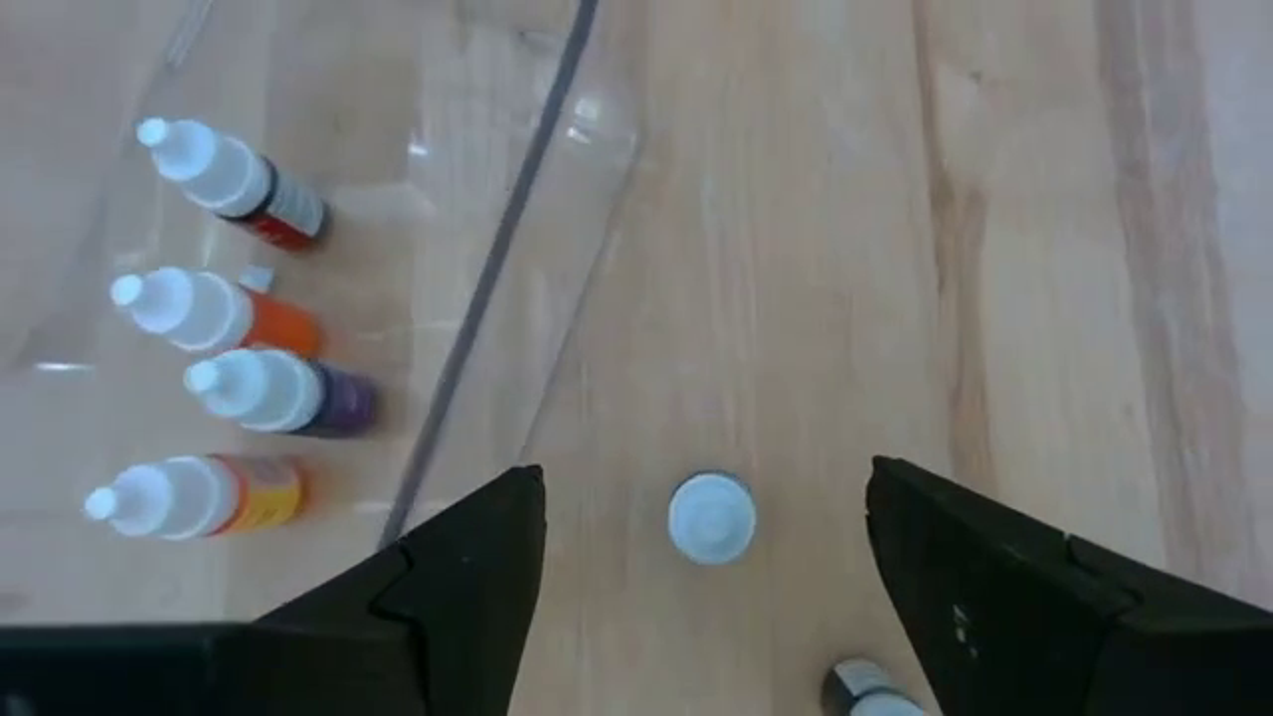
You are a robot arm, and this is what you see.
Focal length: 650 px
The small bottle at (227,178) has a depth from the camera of 143mm.
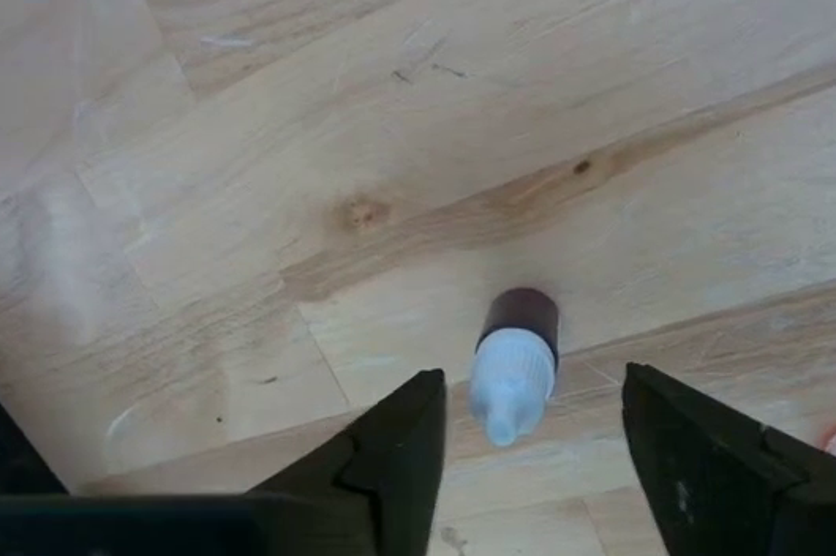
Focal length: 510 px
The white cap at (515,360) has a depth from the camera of 99mm.
